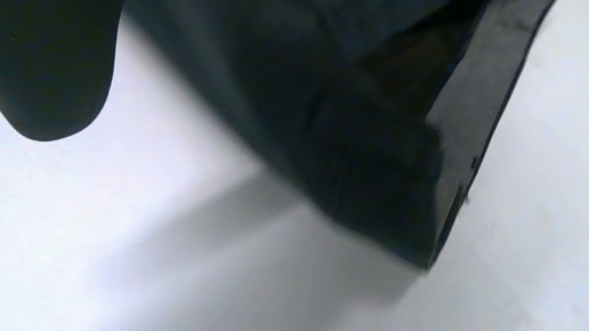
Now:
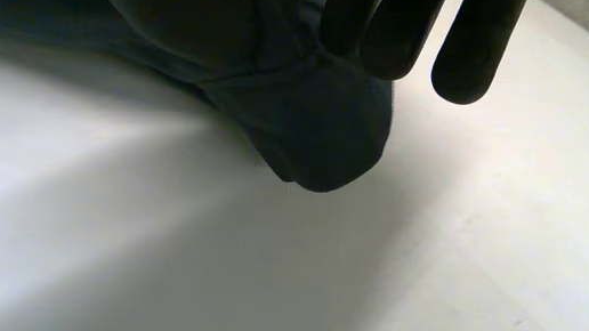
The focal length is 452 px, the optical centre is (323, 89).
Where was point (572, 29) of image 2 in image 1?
out of view
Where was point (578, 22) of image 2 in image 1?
out of view
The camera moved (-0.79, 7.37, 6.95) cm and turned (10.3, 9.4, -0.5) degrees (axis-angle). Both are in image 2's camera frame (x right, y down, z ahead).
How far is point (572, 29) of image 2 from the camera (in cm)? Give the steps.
In image 1: out of view, so can't triangulate
Depth ≈ 57.4 cm
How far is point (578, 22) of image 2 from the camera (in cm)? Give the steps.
In image 1: out of view, so can't triangulate
Depth ≈ 60.7 cm
